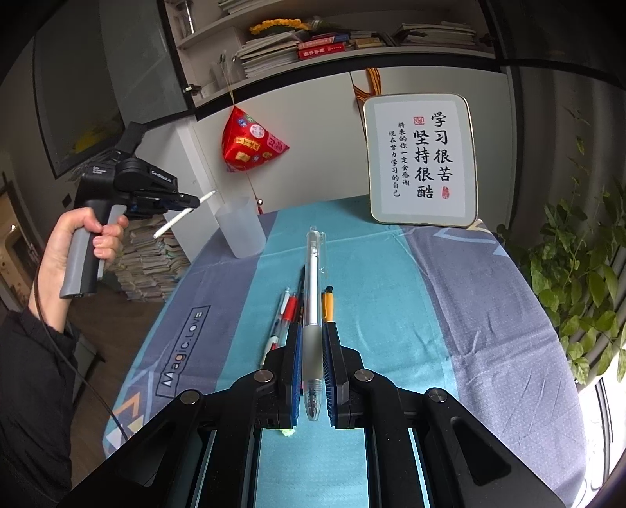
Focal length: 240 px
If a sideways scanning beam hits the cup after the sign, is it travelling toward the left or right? Left.
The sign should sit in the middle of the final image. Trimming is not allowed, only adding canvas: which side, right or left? Right.
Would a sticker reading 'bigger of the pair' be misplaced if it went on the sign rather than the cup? No.
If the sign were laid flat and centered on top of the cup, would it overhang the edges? Yes.
